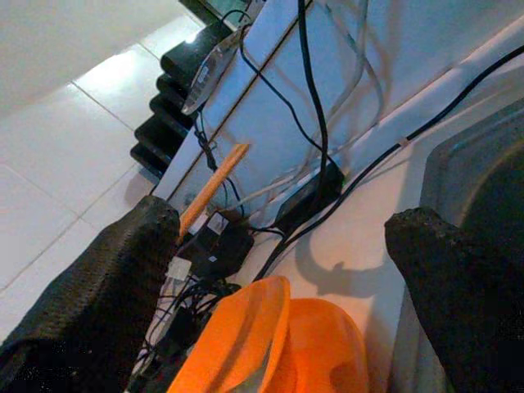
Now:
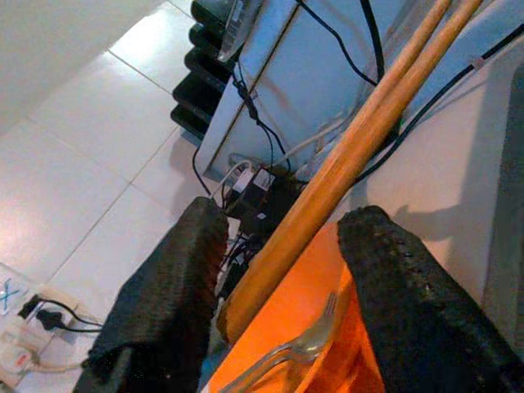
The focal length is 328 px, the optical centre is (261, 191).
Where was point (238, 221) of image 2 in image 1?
[189, 262]
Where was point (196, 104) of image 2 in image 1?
[157, 145]
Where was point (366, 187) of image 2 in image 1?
[310, 240]
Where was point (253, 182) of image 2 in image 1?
[207, 225]
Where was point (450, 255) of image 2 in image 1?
[372, 312]
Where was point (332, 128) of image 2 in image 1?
[284, 181]
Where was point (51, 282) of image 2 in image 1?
out of view
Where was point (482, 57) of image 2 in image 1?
[407, 138]
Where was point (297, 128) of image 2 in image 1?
[252, 179]
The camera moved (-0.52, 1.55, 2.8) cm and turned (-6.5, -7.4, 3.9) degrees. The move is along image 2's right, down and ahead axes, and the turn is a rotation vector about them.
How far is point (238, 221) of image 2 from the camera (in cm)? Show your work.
Match in image 1: (189, 262)
Lens distortion: small
Without the rotation = (189, 262) rotated by (6.5, 7.4, -3.9) degrees = (237, 226)
Shift in y = 226 - 221 = 5 px, too small to triangulate
Estimated depth ~ 66.3 cm
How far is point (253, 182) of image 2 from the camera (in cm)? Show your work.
Match in image 1: (207, 225)
Lens distortion: small
Without the rotation = (207, 225) rotated by (6.5, 7.4, -3.9) degrees = (251, 190)
Shift in y = 190 - 182 = 8 px, too small to triangulate
Estimated depth ~ 62.9 cm
